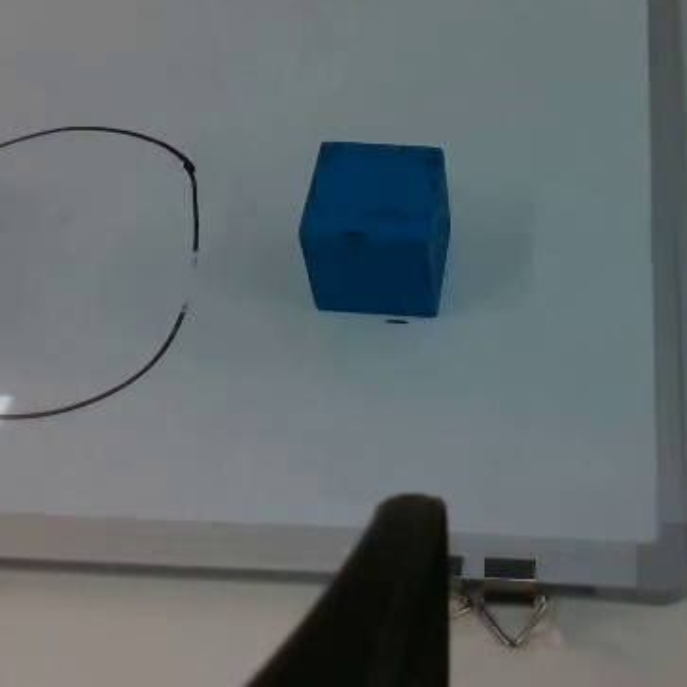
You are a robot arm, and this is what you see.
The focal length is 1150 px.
Going straight to the blue cube at 375,218 from the drawn circle, does the wrist move toward the image's left or right side? Return JSON.
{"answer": "right"}

Drawing a vertical line through the blue cube at 375,218, how many of the drawn circle and the blue cube at 375,218 lie strictly to its left in the picture: none or one? Return JSON.
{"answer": "one"}

